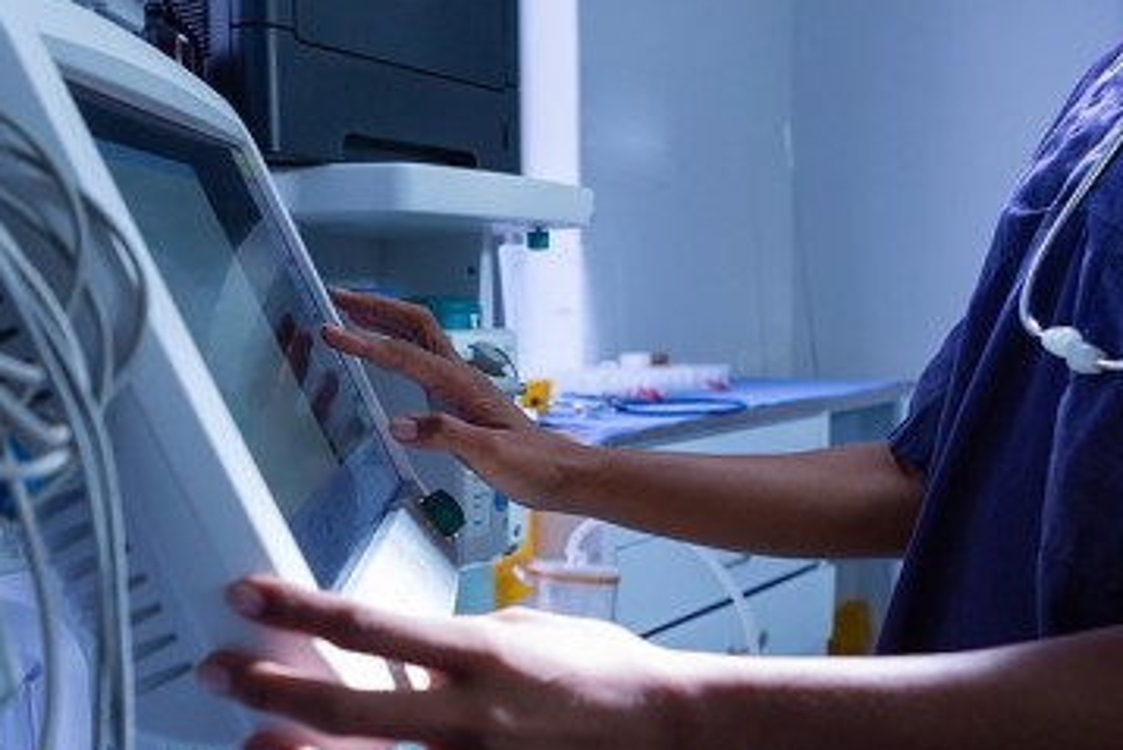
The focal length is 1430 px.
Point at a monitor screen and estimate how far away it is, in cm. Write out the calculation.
Pixel: (255, 327)
Edge pixels: (79, 89), (362, 541)
Span in pixels = sqrt((362 - 79)^2 + (541 - 89)^2) = 533 px
True span: about 24.0 cm
Depth = focal length * true span / span in pixels = 1430 * 24.0 / 533 = 64.4 cm
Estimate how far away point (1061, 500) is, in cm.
63.6
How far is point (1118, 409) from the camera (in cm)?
62.5
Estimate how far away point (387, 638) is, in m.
0.486
